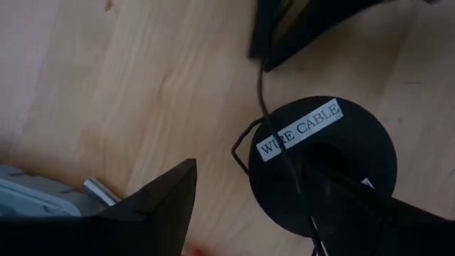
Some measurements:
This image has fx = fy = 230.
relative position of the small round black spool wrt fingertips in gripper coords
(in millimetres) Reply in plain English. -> To bring the fingertips to the small round black spool, the gripper must move 47 mm right, 18 mm up and 1 mm back.
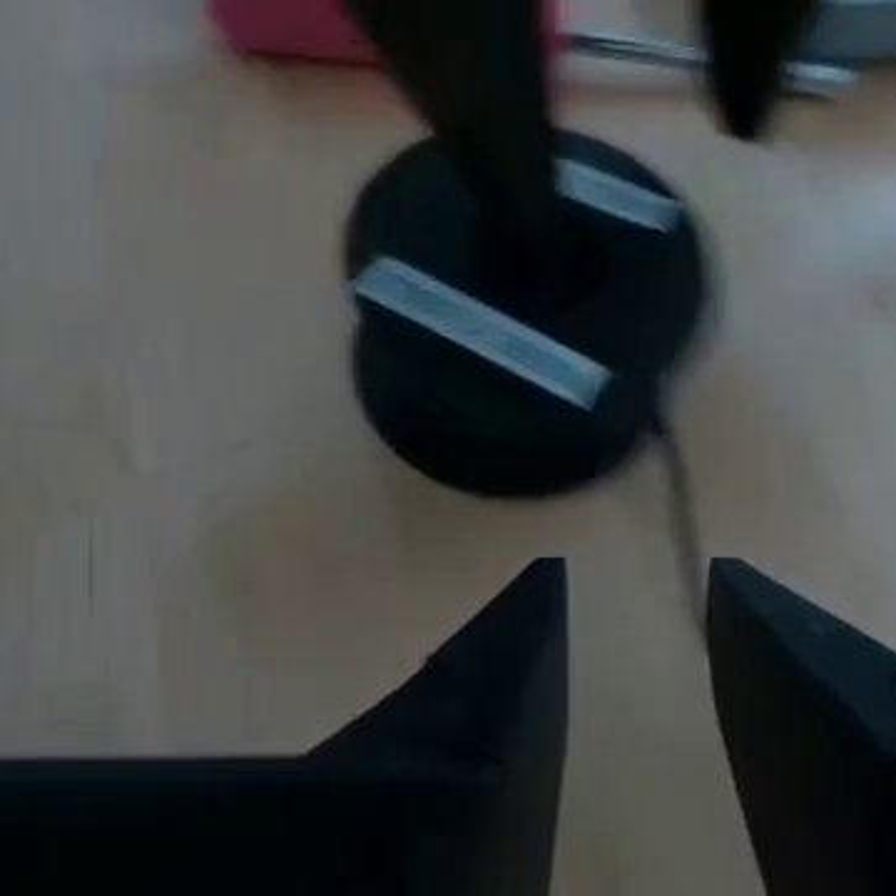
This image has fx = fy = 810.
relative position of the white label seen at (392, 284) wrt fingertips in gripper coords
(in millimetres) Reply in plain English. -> To bring the fingertips to the white label seen at (392, 284), the gripper must move 39 mm left, 34 mm up and 43 mm forward.
